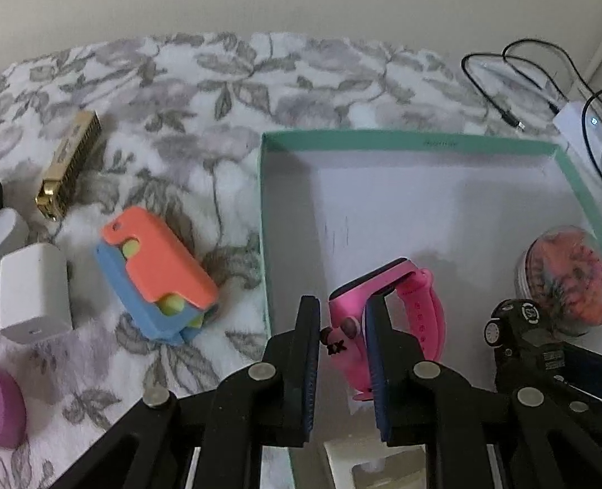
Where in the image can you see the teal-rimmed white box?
(412, 141)

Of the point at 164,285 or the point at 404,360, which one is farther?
the point at 164,285

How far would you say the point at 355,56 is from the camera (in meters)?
0.279

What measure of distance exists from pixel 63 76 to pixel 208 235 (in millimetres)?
250

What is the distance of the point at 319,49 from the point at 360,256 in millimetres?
212

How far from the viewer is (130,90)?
0.233 meters

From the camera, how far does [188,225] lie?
178mm

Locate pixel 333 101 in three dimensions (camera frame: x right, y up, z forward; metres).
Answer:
(0.022, 0.106, 0.238)

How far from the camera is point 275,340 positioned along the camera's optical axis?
0.097 m

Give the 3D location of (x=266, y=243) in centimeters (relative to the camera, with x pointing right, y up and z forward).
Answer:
(-1.7, 0.0, 17.3)

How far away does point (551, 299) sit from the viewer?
0.148 metres

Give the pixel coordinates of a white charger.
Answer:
[33,292]

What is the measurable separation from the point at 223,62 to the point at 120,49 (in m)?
0.121

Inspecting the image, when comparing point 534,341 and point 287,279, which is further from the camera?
point 287,279

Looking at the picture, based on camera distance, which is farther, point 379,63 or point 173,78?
point 379,63

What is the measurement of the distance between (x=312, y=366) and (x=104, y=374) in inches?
4.48

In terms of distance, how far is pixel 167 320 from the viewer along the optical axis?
137mm

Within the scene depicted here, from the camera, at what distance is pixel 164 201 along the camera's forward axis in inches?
7.26

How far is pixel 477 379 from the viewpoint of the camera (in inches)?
5.74

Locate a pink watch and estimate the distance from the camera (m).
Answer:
(409, 301), 0.149 m

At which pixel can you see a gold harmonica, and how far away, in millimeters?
(69, 164), 175 millimeters
